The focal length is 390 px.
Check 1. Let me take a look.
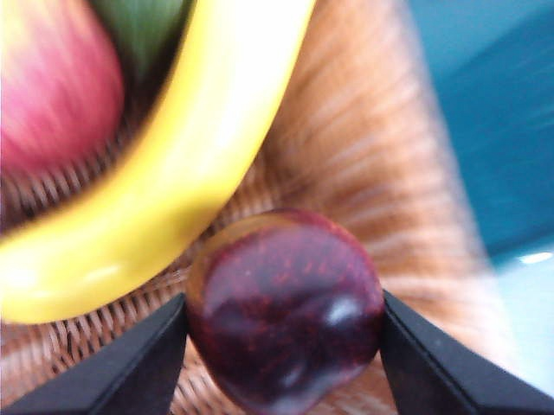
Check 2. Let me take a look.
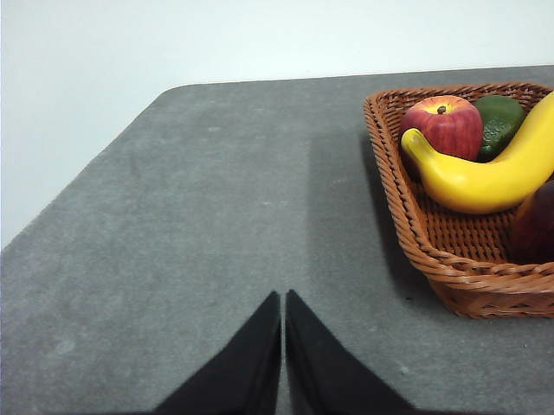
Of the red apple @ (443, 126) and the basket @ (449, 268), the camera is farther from the red apple.
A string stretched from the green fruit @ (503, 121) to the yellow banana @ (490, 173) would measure 4 inches.
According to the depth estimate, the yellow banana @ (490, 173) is 11 inches from the camera.
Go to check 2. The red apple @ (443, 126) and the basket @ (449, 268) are 6 inches apart.
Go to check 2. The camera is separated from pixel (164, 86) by 28 inches.
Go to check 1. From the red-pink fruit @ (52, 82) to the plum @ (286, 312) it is 4 inches.
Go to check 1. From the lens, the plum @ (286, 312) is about 4 inches away.
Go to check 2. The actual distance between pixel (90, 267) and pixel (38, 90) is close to 23 inches.
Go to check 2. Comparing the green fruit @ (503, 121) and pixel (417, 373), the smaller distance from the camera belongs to pixel (417, 373).
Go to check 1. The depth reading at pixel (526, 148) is 8 inches.
